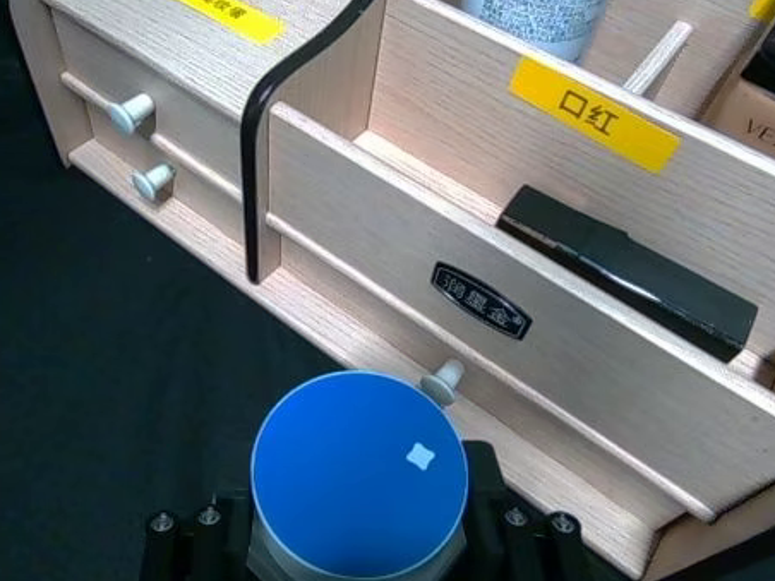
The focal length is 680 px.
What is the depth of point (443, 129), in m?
0.23
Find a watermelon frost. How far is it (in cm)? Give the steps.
Position in the image: (360, 479)
Edge pixels: (250, 488), (468, 493)
Span in the image = sqrt((468 - 250)**2 + (493 - 488)**2) = 218 px
Actual span ~ 4.7 cm
Distance = focal length * actual span / span in the image = 680 * 4.7 / 218 = 14.7 cm
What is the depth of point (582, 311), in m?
0.16
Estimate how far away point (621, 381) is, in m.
0.17
